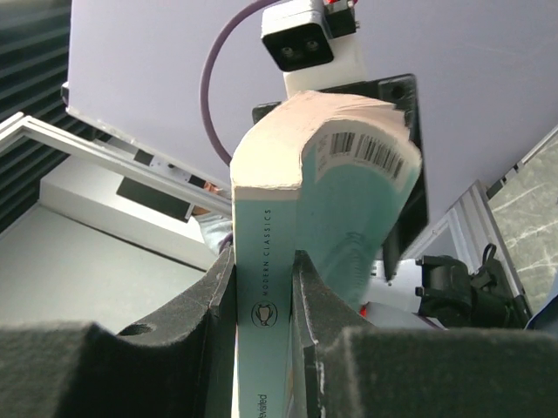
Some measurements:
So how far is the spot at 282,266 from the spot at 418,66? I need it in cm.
About 62 cm.

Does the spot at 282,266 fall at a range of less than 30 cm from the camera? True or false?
True.

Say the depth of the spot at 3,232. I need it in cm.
About 299 cm.

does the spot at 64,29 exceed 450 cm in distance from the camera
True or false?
False.

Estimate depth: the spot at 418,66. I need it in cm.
About 63 cm.

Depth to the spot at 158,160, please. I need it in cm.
About 98 cm.

